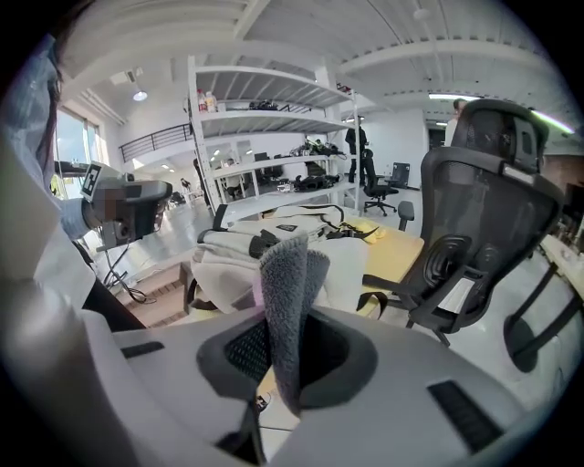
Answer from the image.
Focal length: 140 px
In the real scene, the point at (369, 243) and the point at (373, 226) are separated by 11.0 centimeters, point to point.
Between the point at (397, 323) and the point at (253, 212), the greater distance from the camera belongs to the point at (253, 212).
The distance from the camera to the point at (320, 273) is 8.9 centimeters.
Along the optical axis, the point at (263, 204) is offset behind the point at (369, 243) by 90.8 centimeters.
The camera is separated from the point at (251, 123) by 108.9 centimeters.
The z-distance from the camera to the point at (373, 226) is 42.8 centimeters.
